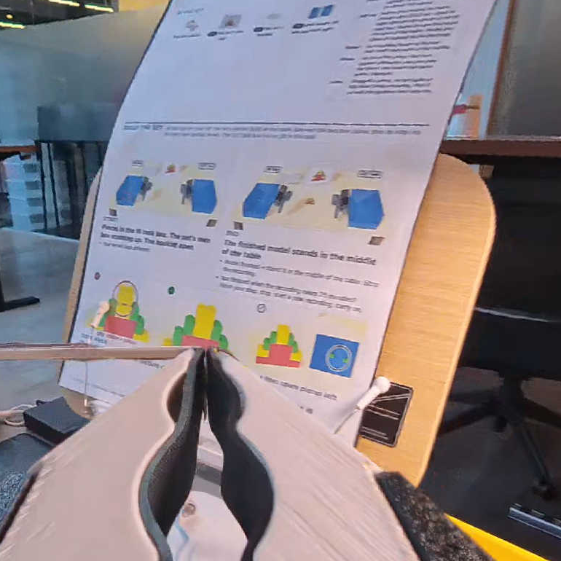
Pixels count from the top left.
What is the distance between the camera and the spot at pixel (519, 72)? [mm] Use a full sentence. The z-distance from the camera to the spot at pixel (519, 72) is 3679 mm.
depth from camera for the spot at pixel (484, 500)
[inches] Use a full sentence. In this image, the depth of the spot at pixel (484, 500) is roughly 71.5 in.
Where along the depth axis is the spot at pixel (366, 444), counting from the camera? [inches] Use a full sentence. The camera is separated from the spot at pixel (366, 444) by 14.6 in.
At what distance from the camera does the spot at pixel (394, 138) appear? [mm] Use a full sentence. The distance from the camera to the spot at pixel (394, 138) is 414 mm.
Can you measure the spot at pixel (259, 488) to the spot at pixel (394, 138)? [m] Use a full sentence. The vector from the spot at pixel (259, 488) to the spot at pixel (394, 138) has a length of 0.350 m.
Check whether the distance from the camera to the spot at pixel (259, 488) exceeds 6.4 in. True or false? false
